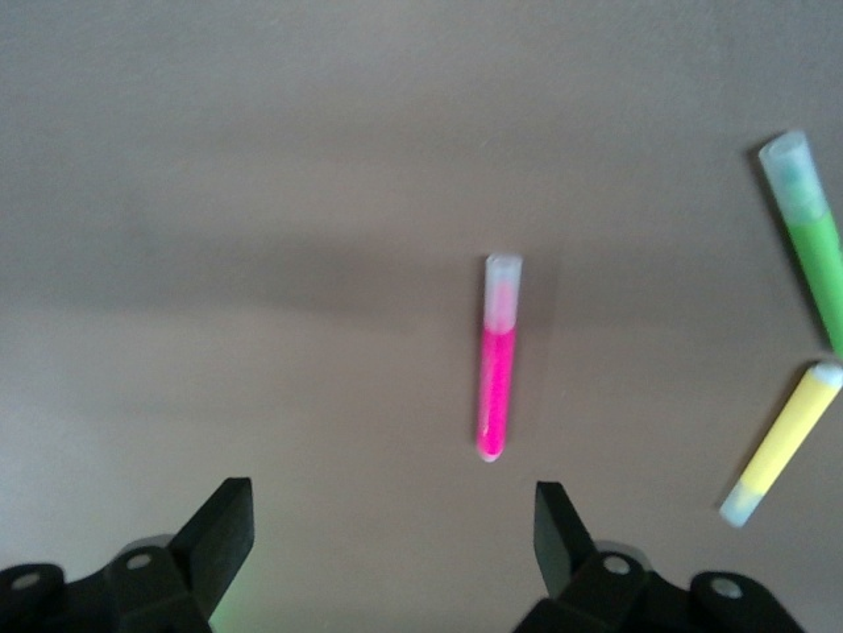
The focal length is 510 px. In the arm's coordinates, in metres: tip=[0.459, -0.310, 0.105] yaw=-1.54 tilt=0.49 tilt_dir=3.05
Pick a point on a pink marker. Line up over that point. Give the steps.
Pink marker: at (502, 267)
Spot straight below the gripper: (417, 323)
Gap right in the image ≈ 0.040 m
Gap up in the image ≈ 0.037 m
Image right, in the arm's axes = (cos(yaw), sin(yaw)) = (cos(-1.54), sin(-1.54)) = (0.031, -1.000)
Image up, in the arm's axes = (-sin(yaw), cos(yaw)) = (1.000, 0.031)
Move = gap right × image right + gap up × image up = 0.040 × (0.031, -1.000) + 0.037 × (1.000, 0.031) = (0.038, -0.039) m
New position = tip + move = (0.459, -0.310) + (0.038, -0.039) = (0.497, -0.349) m
Distance to move = √(0.038² + (-0.039)²) = 0.054 m
Already lined up (within 0.02 m)? 0.054 ≥ 0.02, so no
